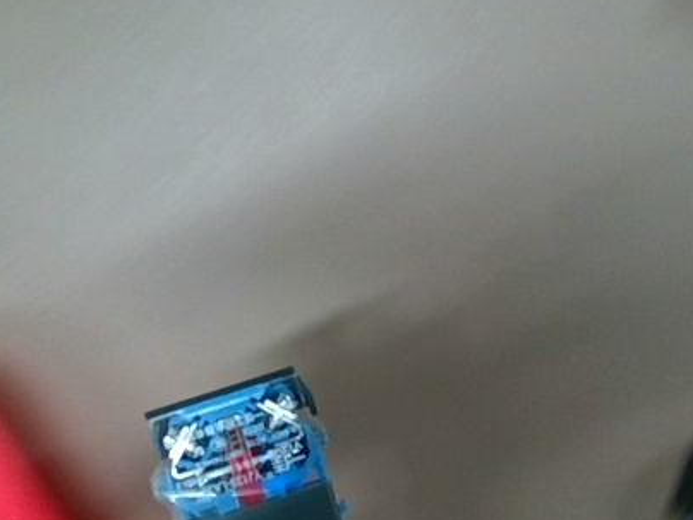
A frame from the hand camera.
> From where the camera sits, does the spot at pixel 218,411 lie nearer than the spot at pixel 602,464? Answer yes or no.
Yes
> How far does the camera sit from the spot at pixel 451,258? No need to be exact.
Around 9 inches
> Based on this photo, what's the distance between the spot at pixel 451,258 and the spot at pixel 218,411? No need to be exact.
Around 5 inches
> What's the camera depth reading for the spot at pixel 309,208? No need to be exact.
Around 9 inches
